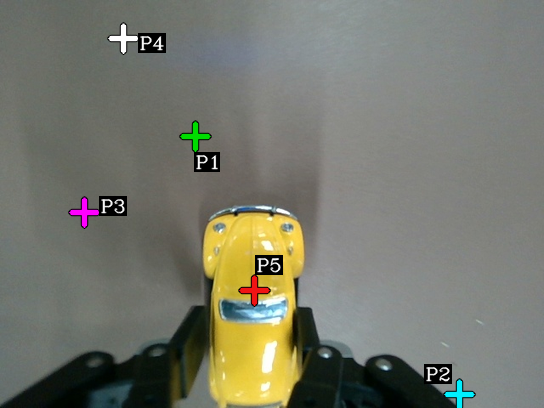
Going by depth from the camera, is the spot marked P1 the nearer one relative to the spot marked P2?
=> yes
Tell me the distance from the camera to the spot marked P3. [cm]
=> roughly 15.1 centimetres
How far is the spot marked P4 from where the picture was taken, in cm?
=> roughly 13.9 centimetres
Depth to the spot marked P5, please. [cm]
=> roughly 13.9 centimetres
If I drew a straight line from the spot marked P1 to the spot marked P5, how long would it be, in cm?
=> roughly 7.3 centimetres
